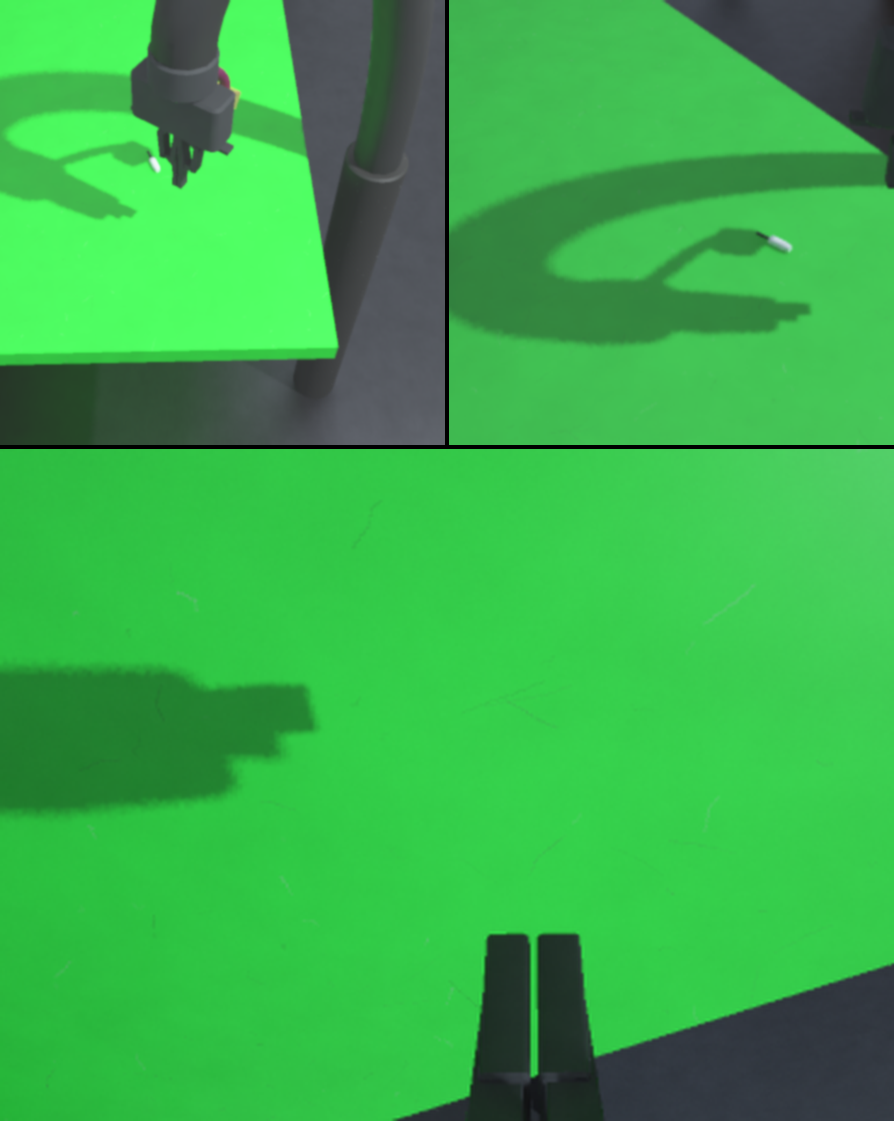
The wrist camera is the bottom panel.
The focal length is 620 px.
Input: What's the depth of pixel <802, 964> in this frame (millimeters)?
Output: 227 mm.
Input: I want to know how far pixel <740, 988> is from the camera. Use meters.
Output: Maybe 0.240 m.
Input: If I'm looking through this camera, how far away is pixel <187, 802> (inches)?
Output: Pixel <187, 802> sits about 8.6 in away.
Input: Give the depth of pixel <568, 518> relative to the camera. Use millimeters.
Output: I'd estimate 142 mm.
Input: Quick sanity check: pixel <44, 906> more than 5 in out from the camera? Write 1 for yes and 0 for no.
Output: 1
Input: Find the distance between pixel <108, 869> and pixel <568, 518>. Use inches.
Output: roughly 7.9 in
